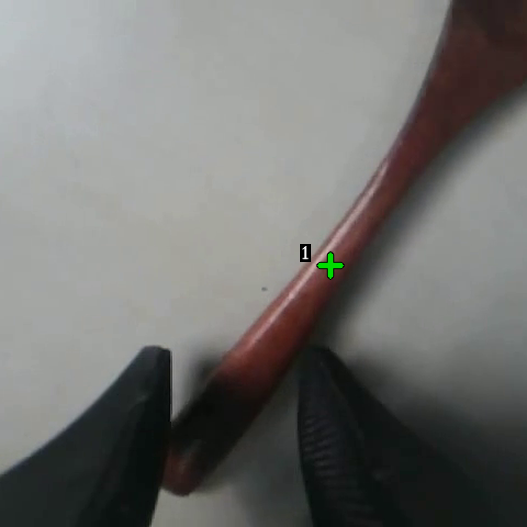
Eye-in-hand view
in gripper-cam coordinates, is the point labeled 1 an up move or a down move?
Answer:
Up.
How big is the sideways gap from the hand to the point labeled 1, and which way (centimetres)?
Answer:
Right by 2.0cm.
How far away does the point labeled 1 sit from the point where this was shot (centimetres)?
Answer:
11.5cm.
